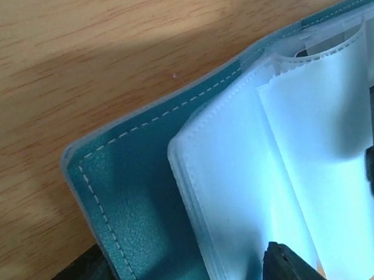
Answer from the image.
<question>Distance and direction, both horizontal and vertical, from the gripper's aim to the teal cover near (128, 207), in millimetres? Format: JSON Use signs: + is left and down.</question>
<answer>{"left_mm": 14, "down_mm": -27}</answer>
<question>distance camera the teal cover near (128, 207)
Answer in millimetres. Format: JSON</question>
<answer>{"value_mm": 75}</answer>
